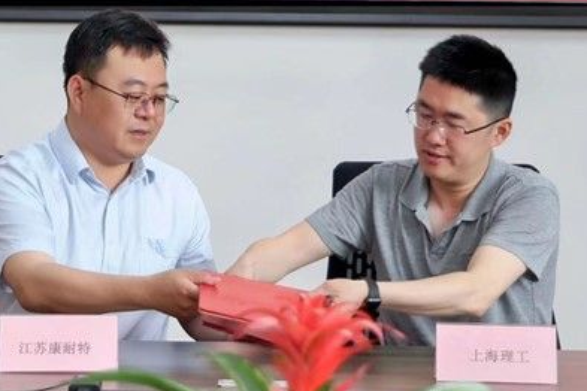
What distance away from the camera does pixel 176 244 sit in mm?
3231

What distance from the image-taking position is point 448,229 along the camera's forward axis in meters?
3.14

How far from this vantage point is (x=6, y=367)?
2543 mm

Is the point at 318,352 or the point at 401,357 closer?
the point at 318,352

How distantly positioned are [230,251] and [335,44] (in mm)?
641

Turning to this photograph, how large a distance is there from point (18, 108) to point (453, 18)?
121 cm

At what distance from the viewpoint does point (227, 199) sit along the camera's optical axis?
13.6 ft

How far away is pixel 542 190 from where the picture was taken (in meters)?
3.13

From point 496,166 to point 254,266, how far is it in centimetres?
56

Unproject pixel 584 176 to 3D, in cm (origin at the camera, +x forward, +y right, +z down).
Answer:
(415, 81, -5)

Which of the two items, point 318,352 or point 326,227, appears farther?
point 326,227

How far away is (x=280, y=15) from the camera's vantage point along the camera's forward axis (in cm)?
404

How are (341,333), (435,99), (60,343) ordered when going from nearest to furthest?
(341,333), (60,343), (435,99)

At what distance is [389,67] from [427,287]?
1315 millimetres

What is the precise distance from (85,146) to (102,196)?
0.36 feet

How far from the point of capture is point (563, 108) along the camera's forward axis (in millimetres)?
4138

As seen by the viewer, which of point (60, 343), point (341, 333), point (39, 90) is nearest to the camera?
point (341, 333)

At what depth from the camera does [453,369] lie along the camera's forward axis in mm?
2548

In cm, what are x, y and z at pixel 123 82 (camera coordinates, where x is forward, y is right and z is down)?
(307, -35, -23)

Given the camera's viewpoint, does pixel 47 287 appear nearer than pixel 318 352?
No

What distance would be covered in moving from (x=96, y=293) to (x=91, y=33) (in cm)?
60

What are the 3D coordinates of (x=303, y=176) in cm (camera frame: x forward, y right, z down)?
(413, 3, -5)

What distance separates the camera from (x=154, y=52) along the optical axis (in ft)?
10.2
